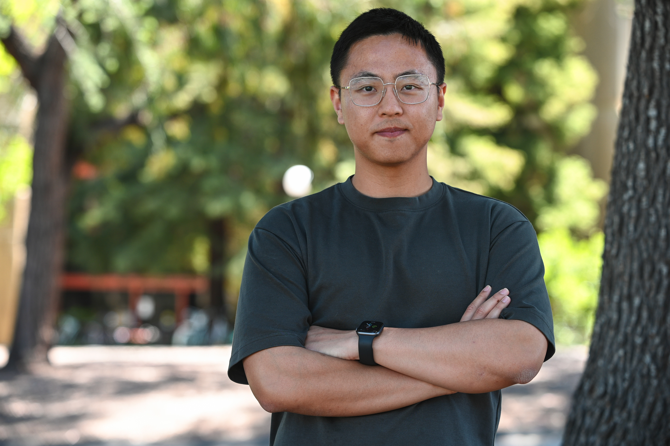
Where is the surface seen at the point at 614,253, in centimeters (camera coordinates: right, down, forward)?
(144, 16, 329)

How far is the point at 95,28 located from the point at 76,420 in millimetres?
5739

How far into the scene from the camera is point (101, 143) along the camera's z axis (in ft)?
40.7

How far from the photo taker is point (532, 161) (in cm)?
1828

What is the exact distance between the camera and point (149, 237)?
1702 centimetres

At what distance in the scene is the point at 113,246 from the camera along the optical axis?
18.9 meters

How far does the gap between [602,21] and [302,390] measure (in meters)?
20.4

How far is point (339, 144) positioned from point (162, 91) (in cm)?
608

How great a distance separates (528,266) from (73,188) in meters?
18.1

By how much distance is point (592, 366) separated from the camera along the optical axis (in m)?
3.37

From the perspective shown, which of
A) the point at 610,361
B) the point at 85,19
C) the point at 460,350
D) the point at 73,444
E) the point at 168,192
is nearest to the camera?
the point at 460,350

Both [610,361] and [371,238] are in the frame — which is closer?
[371,238]

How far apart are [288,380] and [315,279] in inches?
12.7

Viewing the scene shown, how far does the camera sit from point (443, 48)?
1227 cm

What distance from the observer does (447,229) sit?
2078 mm

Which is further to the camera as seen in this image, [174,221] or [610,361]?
[174,221]

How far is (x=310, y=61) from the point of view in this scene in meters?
10.1

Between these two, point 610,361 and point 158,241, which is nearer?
point 610,361

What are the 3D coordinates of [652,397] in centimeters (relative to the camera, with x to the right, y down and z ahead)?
(156, 86, 315)

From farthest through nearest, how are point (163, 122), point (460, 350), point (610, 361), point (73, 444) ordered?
point (163, 122)
point (73, 444)
point (610, 361)
point (460, 350)

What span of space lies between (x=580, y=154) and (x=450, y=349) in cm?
2059

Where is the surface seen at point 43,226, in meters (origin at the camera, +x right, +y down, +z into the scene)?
(-4.44, 0.06, 9.74)

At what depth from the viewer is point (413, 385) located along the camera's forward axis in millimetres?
1911
